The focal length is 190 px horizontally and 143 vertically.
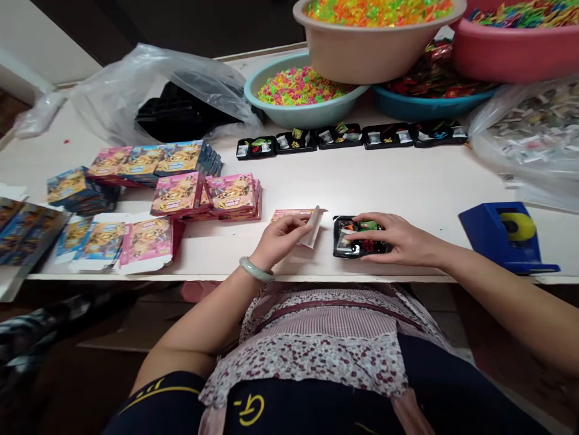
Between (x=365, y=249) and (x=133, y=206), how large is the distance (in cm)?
62.2

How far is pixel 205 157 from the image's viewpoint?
48.0cm

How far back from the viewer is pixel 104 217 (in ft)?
1.669

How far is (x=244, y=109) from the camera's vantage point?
479 mm

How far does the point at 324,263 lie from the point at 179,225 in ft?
1.185

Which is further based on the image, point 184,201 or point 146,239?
point 146,239

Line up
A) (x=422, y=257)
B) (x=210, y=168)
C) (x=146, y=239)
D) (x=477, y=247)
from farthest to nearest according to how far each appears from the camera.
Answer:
(x=210, y=168) > (x=146, y=239) > (x=477, y=247) > (x=422, y=257)

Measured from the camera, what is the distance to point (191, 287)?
65.8 centimetres

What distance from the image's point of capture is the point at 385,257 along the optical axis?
0.937ft

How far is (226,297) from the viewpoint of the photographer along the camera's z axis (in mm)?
282

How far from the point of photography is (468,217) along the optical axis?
1.137 ft

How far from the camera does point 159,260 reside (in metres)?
0.409

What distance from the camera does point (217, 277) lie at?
404mm

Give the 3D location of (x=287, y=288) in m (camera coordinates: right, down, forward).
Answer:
(-0.004, 0.207, 0.425)

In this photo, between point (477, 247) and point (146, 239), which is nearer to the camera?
point (477, 247)

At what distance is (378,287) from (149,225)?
1.753ft

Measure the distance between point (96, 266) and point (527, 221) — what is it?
0.849m

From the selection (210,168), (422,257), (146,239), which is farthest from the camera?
(210,168)

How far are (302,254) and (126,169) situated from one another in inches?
19.49

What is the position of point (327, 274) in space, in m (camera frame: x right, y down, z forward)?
(0.073, 0.145, 0.369)

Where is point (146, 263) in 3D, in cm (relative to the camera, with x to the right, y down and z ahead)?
(-30.2, 12.9, 41.4)

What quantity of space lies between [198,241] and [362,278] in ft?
1.219
